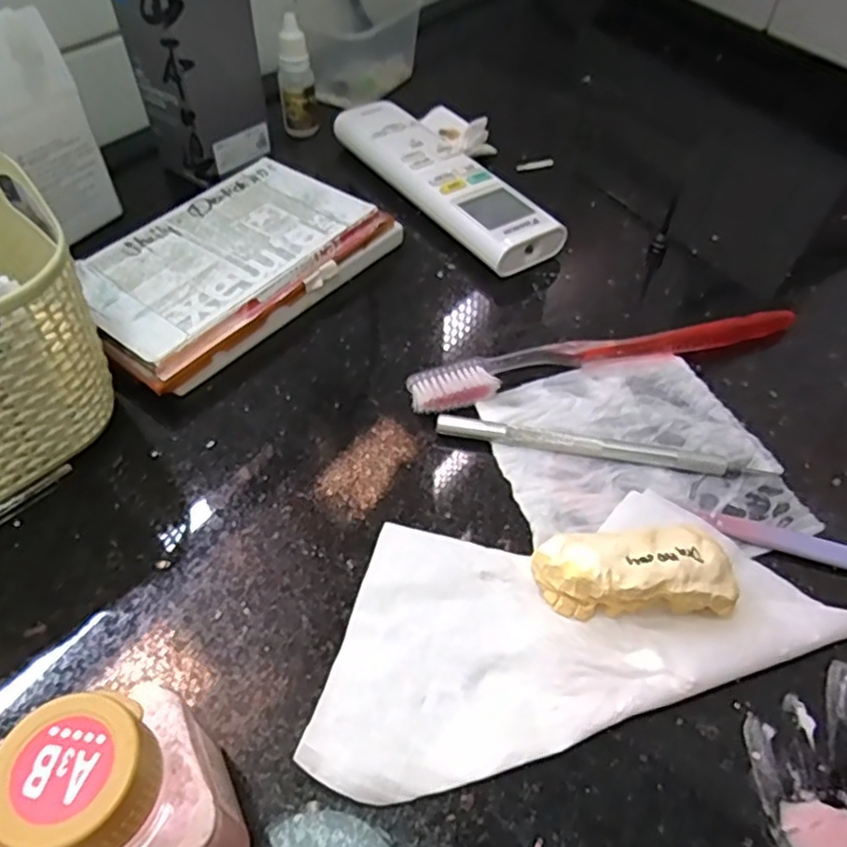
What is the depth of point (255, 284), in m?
0.32
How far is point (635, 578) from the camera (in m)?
0.20
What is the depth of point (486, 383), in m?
0.29
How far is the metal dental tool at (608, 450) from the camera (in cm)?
26.7
